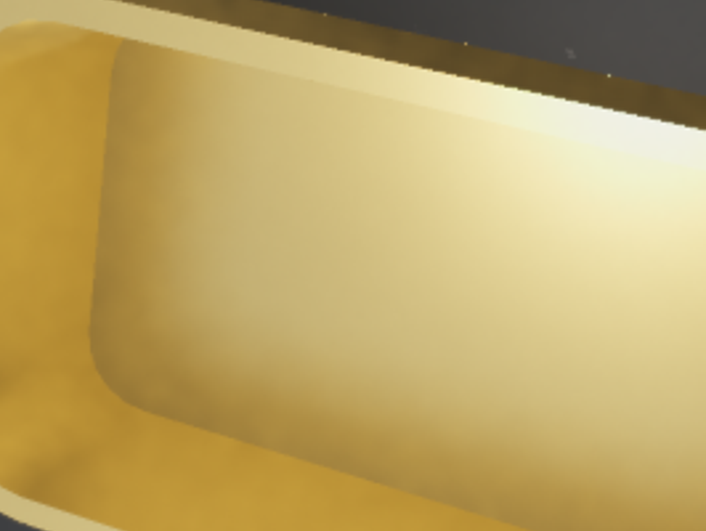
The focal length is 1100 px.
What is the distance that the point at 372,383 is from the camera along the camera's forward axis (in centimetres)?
27.6

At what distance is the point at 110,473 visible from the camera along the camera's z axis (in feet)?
0.877

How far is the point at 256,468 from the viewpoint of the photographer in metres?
0.281

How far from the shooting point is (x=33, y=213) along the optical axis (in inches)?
10.33

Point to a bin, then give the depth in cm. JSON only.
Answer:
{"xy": [418, 338], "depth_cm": 26.9}

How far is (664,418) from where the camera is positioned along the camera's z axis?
0.830 ft
